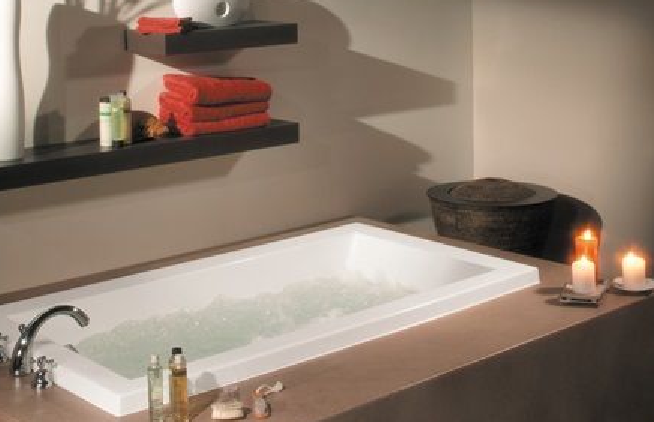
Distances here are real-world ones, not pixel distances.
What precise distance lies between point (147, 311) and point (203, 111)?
61 centimetres

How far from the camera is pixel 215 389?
2.82 metres

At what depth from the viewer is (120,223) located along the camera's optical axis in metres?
3.80

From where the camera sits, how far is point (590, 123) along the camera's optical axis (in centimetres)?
447

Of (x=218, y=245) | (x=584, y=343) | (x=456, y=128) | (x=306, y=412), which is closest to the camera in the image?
(x=306, y=412)

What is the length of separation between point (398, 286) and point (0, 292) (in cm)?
123

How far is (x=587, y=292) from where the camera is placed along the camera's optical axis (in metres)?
3.40

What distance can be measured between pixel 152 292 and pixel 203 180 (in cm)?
54

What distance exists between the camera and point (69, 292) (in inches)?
137

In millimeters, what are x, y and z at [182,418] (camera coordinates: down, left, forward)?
(436, 305, 2636)

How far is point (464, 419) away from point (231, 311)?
96cm

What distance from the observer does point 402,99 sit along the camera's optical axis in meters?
4.64

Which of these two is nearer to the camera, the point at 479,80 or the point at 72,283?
the point at 72,283

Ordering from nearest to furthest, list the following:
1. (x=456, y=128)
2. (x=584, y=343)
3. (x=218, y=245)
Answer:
(x=584, y=343)
(x=218, y=245)
(x=456, y=128)

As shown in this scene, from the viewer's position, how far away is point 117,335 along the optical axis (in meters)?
3.46

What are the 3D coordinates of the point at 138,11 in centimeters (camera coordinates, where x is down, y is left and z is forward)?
(-60, 57, 376)

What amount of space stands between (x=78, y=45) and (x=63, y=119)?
217mm

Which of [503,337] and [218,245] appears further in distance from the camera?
[218,245]

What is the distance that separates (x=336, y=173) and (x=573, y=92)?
903 mm

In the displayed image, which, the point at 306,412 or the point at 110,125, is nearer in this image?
the point at 306,412

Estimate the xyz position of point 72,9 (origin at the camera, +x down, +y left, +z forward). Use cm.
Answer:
(-58, 73, 358)

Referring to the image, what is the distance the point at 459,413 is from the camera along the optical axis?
2966mm

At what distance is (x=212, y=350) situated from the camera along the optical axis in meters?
3.46
